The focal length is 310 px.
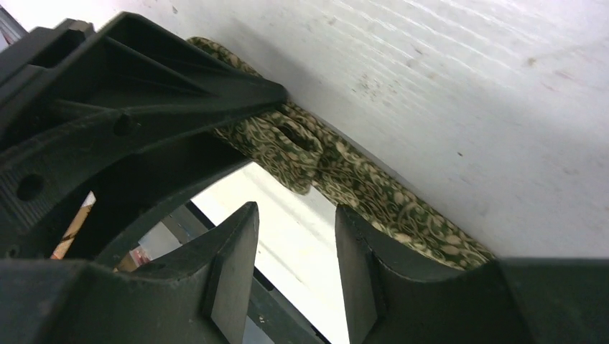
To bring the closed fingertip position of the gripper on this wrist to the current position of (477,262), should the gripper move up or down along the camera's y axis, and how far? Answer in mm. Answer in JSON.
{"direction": "down", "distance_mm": 19}

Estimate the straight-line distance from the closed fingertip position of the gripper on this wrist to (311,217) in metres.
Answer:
0.062

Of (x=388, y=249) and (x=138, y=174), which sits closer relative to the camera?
(x=388, y=249)

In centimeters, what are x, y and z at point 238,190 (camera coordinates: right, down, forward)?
(-5.4, 1.6, 26.3)

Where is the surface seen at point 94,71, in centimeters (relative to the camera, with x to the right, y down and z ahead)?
(-7.9, -3.8, 11.8)

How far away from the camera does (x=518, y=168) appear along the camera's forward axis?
0.106 meters

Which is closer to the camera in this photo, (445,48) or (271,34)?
(445,48)

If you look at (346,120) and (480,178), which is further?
(346,120)

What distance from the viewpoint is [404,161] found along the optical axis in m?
0.136

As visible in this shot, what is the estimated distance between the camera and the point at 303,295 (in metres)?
0.284

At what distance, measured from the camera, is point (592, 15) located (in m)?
0.076

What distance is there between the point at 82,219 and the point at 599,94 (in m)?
0.193

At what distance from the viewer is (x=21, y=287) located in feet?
0.102

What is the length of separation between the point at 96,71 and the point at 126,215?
2.39 inches

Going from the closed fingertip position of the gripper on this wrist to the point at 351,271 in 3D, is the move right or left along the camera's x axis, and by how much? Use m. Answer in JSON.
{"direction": "right", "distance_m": 0.019}

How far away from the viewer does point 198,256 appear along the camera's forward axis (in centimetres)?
8.2

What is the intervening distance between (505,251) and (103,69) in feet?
0.581

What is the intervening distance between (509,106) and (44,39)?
0.168 metres

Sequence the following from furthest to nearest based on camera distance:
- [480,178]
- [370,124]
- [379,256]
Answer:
1. [370,124]
2. [480,178]
3. [379,256]

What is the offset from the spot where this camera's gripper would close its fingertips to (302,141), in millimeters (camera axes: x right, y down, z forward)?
(3, -33, 1)

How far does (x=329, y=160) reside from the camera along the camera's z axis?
0.154 m

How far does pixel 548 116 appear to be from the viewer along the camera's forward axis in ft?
0.303

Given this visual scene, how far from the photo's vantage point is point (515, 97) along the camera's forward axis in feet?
0.314

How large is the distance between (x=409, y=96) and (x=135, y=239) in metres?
0.134

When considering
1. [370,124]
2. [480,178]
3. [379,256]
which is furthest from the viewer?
[370,124]

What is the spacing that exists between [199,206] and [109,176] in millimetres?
209

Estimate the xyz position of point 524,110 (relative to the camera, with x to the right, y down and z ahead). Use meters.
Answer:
(0.069, -0.019, 0.096)
